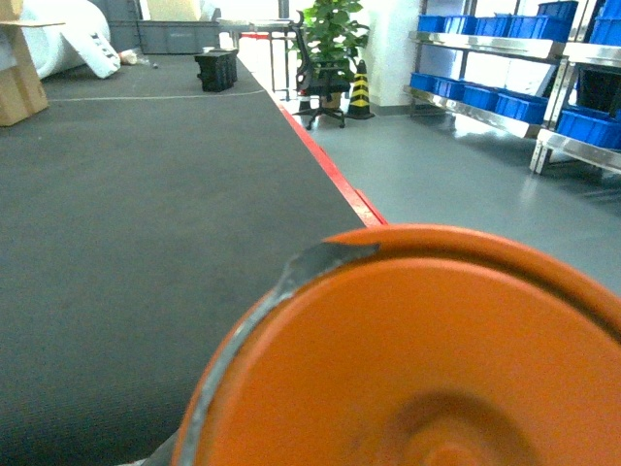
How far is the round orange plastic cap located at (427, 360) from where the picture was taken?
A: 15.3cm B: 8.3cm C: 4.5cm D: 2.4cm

B: 8.3cm

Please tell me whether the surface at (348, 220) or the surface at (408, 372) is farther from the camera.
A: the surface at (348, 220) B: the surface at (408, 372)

A: the surface at (348, 220)

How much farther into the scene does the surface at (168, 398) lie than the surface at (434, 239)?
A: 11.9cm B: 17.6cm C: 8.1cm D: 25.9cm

D: 25.9cm

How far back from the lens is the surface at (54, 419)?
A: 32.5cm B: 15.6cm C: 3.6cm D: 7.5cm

A: 32.5cm

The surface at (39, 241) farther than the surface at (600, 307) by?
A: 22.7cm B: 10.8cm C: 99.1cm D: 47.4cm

D: 47.4cm

